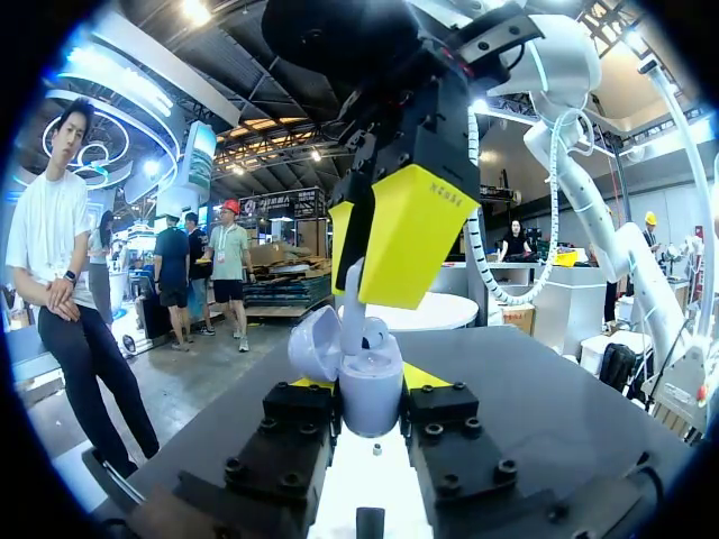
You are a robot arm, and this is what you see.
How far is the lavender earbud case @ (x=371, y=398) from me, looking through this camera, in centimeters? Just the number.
8.2

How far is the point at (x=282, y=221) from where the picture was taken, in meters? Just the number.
4.810

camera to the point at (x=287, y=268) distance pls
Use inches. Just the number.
117.0

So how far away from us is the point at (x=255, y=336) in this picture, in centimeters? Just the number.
234.5

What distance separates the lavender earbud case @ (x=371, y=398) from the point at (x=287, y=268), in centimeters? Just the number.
309.1

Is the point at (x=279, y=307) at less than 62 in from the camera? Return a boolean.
false

